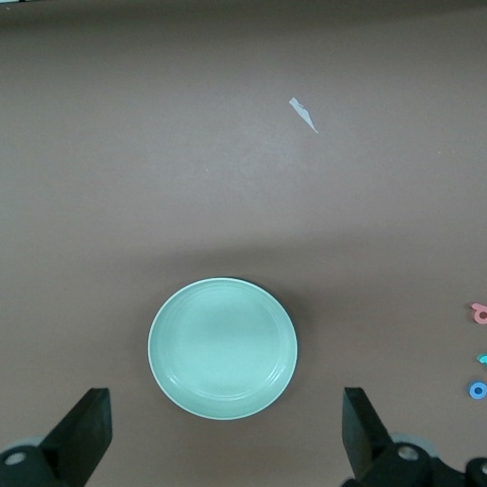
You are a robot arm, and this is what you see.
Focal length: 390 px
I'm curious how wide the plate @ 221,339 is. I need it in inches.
Maybe 7.8 in.
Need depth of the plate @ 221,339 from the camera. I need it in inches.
Roughly 21.3 in.
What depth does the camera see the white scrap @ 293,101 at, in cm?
Roughly 50.4 cm.
